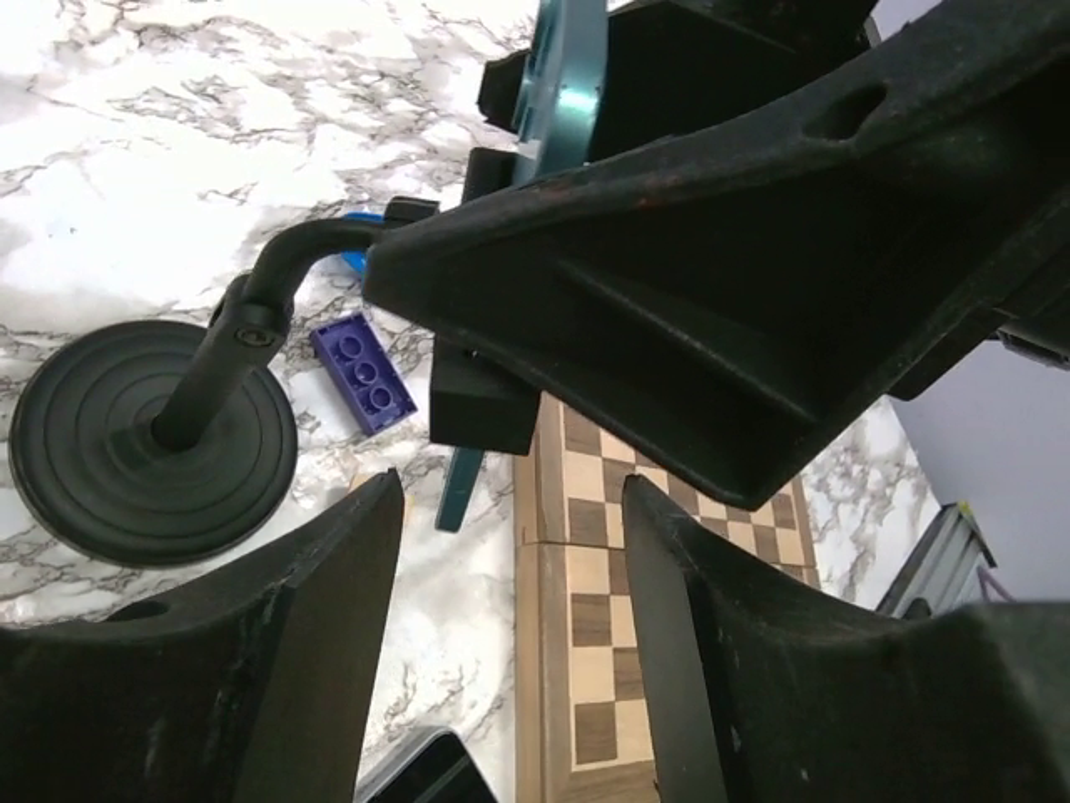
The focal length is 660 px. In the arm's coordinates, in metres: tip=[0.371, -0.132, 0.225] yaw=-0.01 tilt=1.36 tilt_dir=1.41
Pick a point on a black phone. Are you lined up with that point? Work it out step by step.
Black phone: pixel (432, 768)
Where the gripper would land if it went straight down: (511, 492)
Error right in the picture: about 0.090 m (measured parallel to the ground, though from here the point appears left of the landing spot)
Error up in the picture: about -0.070 m
Picture right, in the arm's axes = (cos(yaw), sin(yaw)) = (cos(-0.01), sin(-0.01)) = (1.000, -0.010)
Picture up, in the arm's axes = (-sin(yaw), cos(yaw)) = (0.010, 1.000)
Move = error right * picture right + error up * picture up = 0.090 * (1.000, -0.010) + (-0.070) * (0.010, 1.000) = (0.089, -0.071) m
New position = tip + move = (0.371, -0.132) + (0.089, -0.071) = (0.460, -0.203) m
Length of the move = sqrt(0.089^2 + (-0.071)^2) = 0.114 m
Lined up (within 0.02 m)? 0.114 >= 0.02, so no
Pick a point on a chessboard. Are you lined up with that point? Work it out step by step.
Chessboard: pixel (585, 748)
Where the gripper would land if it went straight down: (511, 492)
Error right in the picture: about 0.177 m
Error up in the picture: about -0.063 m
Picture right, in the arm's axes = (cos(yaw), sin(yaw)) = (cos(-0.01), sin(-0.01)) = (1.000, -0.010)
Picture up, in the arm's axes = (-sin(yaw), cos(yaw)) = (0.010, 1.000)
Move = error right * picture right + error up * picture up = 0.177 * (1.000, -0.010) + (-0.063) * (0.010, 1.000) = (0.176, -0.065) m
New position = tip + move = (0.371, -0.132) + (0.176, -0.065) = (0.547, -0.197) m
Length of the move = sqrt(0.176^2 + (-0.065)^2) = 0.188 m
Lined up (within 0.02 m)? 0.188 >= 0.02, so no
